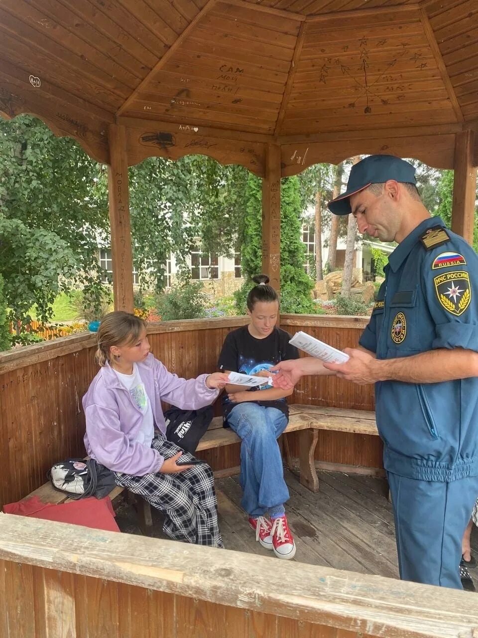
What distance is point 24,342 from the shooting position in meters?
5.68

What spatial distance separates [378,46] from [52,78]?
1.85 meters

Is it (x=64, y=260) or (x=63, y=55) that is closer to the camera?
(x=63, y=55)

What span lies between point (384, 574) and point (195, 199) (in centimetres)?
603

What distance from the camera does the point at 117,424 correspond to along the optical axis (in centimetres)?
235

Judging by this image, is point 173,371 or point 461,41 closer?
point 461,41

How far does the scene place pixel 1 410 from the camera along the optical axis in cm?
218

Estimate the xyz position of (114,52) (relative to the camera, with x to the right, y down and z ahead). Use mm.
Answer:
(-665, -1428, 2400)

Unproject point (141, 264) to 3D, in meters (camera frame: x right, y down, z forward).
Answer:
(-1.50, -0.83, 6.91)

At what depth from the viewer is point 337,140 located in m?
3.56

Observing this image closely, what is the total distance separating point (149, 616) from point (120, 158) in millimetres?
2883

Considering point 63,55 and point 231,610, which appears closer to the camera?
point 231,610

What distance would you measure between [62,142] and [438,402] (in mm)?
5945

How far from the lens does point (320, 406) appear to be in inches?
151

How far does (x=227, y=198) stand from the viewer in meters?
8.12

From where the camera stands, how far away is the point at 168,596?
89 cm

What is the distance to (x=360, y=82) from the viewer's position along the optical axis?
9.59 ft

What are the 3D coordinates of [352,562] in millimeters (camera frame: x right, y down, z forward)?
(643, 1376, 2535)

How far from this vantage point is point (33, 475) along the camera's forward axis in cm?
246

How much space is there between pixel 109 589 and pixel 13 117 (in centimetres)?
234

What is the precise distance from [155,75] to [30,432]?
2.21 m

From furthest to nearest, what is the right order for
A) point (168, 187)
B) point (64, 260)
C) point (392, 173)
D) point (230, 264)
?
point (230, 264)
point (168, 187)
point (64, 260)
point (392, 173)

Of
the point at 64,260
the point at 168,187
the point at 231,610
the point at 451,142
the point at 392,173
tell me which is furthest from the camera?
the point at 168,187
